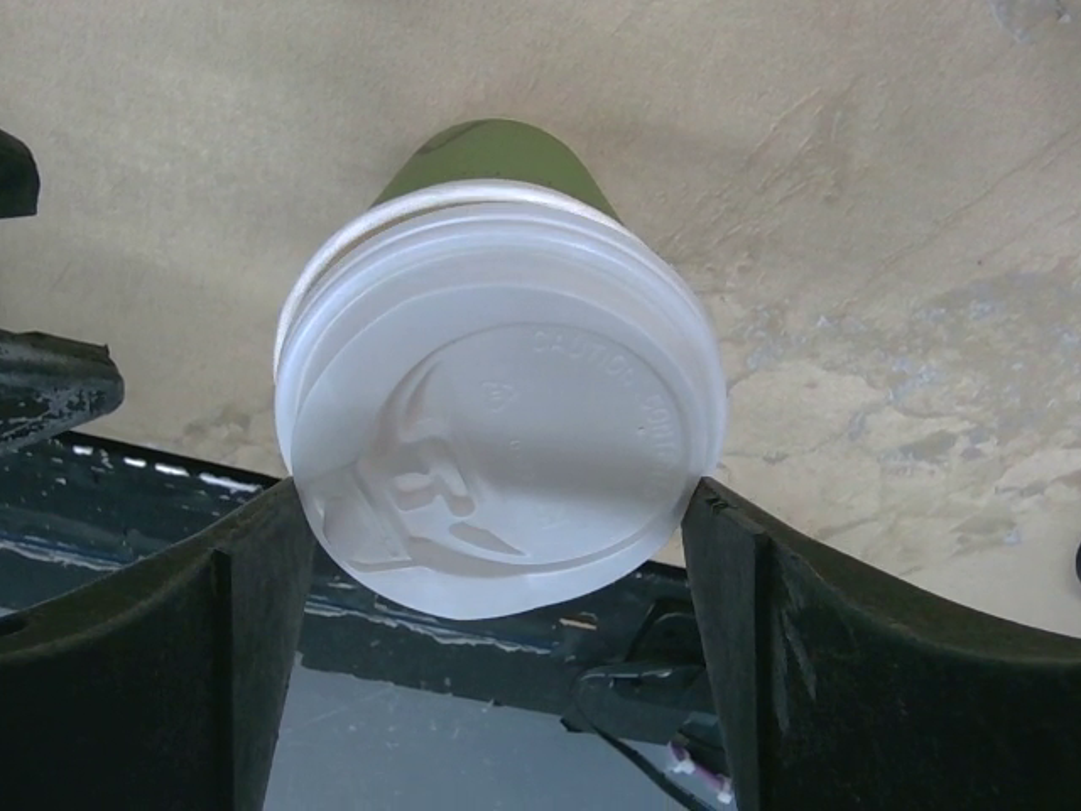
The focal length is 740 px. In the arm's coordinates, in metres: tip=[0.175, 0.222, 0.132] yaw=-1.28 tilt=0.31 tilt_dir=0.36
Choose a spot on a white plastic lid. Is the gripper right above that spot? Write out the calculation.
White plastic lid: pixel (500, 389)
Spot straight below the gripper: (498, 492)
Error right in the picture ≈ 0.000 m
Error up in the picture ≈ 0.029 m
Picture right, in the arm's axes = (cos(yaw), sin(yaw)) = (cos(-1.28), sin(-1.28)) = (0.287, -0.958)
Picture up, in the arm's axes = (-sin(yaw), cos(yaw)) = (0.958, 0.287)
Move = error right × picture right + error up × picture up = 0.000 × (0.287, -0.958) + 0.029 × (0.958, 0.287) = (0.028, 0.008) m
New position = tip + move = (0.175, 0.222) + (0.028, 0.008) = (0.203, 0.230) m
Distance to move = √(0.028² + 0.008²) = 0.029 m
Lined up (within 0.02 m)? 0.029 ≥ 0.02, so no
